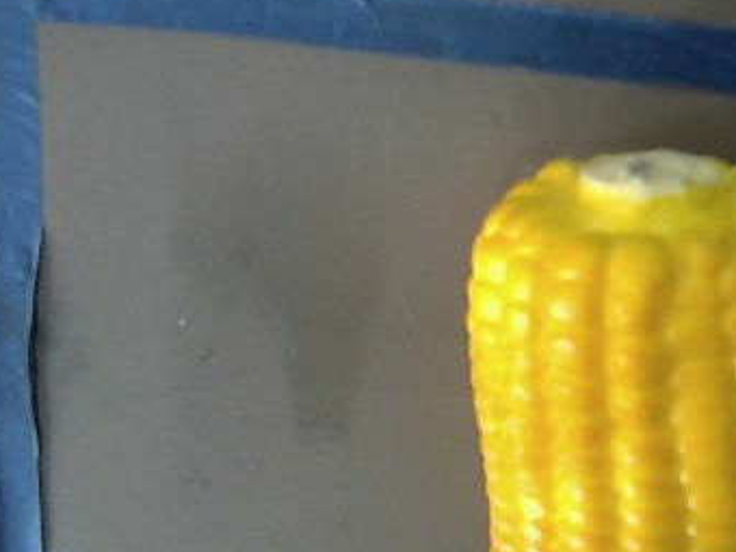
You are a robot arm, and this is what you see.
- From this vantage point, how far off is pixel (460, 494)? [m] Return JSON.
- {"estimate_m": 0.177}
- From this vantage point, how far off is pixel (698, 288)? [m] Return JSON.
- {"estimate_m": 0.114}
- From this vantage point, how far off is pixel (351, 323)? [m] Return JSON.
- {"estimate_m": 0.166}
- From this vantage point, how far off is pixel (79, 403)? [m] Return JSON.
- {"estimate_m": 0.175}
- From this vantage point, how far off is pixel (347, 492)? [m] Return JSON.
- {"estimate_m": 0.179}
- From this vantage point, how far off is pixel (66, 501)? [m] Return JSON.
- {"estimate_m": 0.183}
